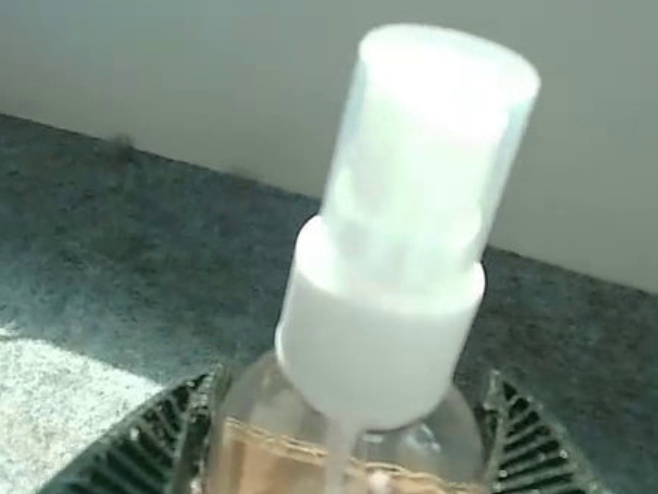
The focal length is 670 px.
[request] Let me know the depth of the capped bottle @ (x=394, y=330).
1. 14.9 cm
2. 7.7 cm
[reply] 2.
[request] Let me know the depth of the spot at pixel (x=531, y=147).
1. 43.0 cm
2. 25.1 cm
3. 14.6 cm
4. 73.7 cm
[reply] 2.
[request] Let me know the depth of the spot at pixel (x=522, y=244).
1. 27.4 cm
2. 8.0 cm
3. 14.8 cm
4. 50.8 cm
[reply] 1.
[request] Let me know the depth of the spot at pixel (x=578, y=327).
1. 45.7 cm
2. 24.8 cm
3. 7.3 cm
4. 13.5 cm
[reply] 2.
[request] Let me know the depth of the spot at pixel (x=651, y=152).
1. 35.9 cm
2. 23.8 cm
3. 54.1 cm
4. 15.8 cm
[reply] 2.
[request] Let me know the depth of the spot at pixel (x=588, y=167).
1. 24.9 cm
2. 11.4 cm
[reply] 1.
